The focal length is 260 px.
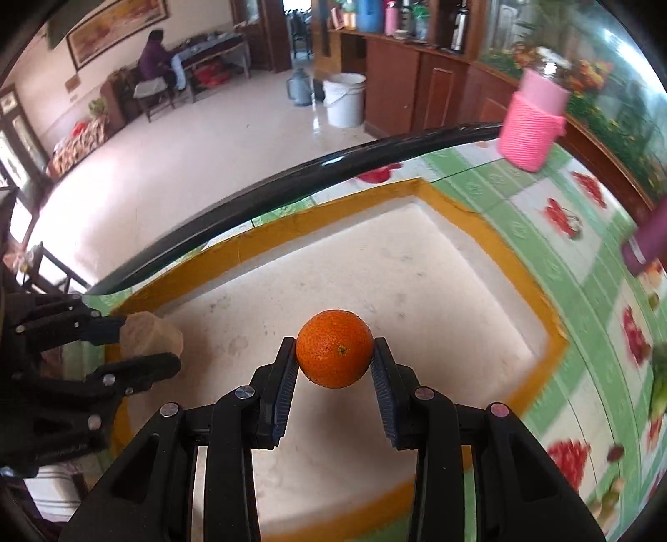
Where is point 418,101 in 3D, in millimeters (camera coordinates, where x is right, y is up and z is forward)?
(453, 915, 1044)

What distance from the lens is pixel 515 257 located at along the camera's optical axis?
14.2 centimetres

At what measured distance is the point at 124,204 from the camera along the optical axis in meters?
1.420

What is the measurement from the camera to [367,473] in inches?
4.81

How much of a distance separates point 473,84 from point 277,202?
125.9 cm

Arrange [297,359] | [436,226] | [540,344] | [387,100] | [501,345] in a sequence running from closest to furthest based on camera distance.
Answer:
1. [297,359]
2. [540,344]
3. [501,345]
4. [436,226]
5. [387,100]

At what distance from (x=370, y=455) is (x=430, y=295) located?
11.9cm

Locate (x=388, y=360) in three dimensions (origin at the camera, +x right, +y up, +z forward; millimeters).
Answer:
(22, -32, 93)

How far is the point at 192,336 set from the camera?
0.169 m

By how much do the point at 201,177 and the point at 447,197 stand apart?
167.5 cm

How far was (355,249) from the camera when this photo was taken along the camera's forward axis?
19.9 centimetres

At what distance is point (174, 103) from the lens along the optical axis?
234.6cm

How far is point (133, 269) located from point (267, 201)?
15.0 centimetres

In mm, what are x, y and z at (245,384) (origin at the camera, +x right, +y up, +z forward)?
(-57, -70, 153)

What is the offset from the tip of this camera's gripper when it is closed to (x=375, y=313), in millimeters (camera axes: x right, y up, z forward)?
(29, 12, 45)

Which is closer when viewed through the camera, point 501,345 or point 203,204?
point 501,345

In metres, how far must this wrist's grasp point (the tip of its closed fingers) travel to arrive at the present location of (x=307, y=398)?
0.047

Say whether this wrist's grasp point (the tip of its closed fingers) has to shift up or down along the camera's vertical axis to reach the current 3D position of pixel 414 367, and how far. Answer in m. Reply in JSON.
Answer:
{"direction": "down", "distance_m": 0.022}

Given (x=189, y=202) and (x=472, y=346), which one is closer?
(x=472, y=346)

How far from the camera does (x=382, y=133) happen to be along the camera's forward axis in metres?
1.411

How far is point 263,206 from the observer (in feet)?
0.717

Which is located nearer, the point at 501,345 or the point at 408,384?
the point at 408,384

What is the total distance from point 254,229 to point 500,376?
203 millimetres

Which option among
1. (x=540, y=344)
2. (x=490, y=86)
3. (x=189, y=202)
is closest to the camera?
(x=540, y=344)

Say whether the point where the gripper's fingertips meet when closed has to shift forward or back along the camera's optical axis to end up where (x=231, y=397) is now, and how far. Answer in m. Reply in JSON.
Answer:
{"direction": "back", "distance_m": 0.056}

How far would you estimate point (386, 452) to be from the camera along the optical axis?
5.05 inches

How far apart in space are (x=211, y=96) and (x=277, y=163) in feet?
6.811
